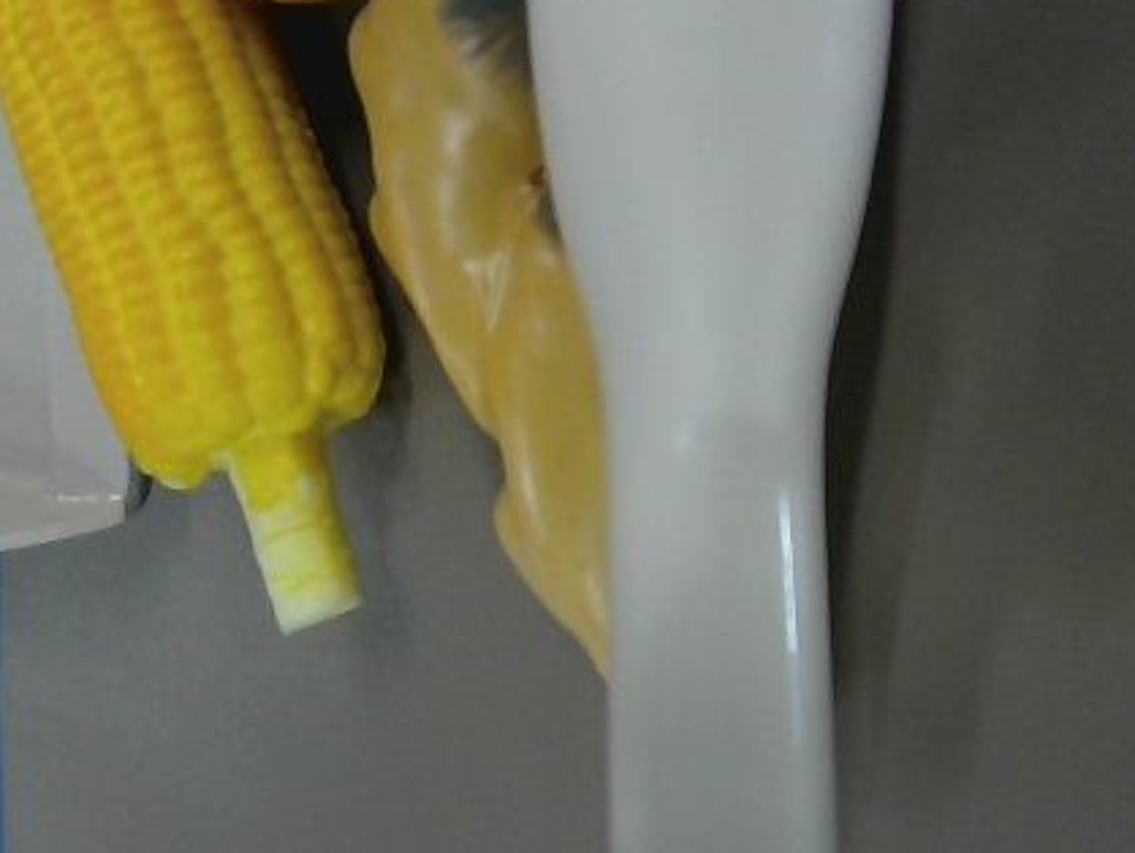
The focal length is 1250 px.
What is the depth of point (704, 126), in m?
0.130
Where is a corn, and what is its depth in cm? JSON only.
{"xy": [191, 218], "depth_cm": 19.9}
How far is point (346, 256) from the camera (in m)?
0.210
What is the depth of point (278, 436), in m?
0.206
